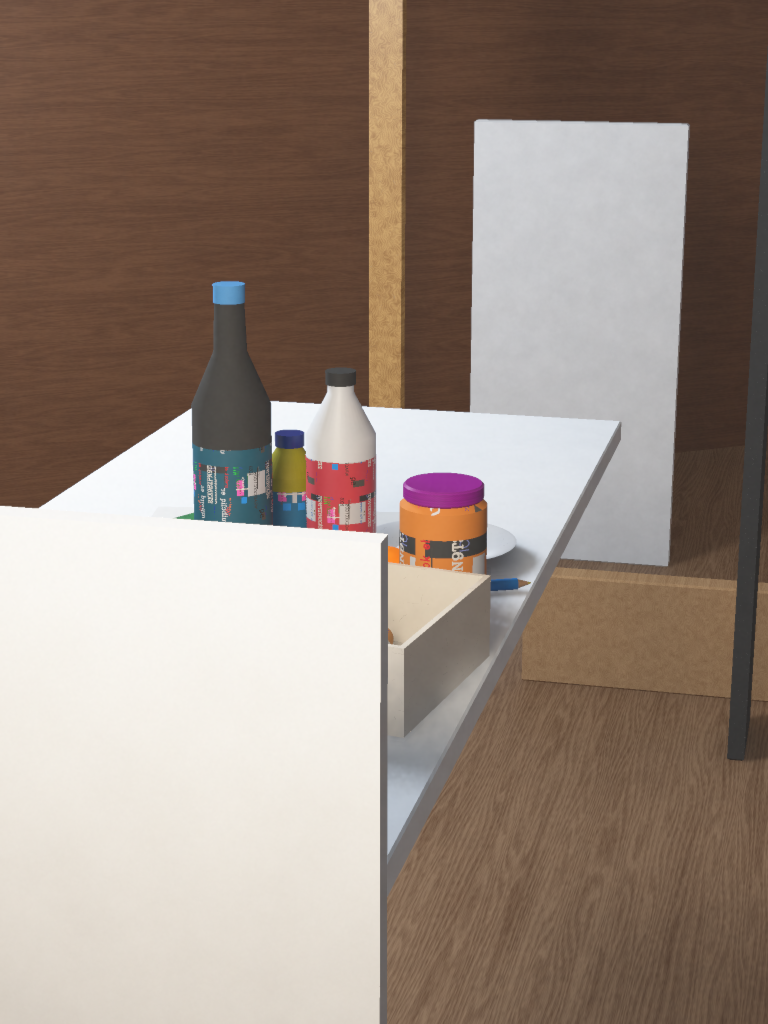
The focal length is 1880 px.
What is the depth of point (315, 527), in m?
1.846
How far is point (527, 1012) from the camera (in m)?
2.587
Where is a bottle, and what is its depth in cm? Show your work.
Position in the image: (341, 460)
Edges: (306, 450), (375, 450)
Apparent span = 375 − 306 = 69 px
True span ≈ 6.7 cm
Distance from the camera = focal length × true span / apparent span = 1880 × 6.7 / 69 = 182.6 cm
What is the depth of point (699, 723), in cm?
358.1
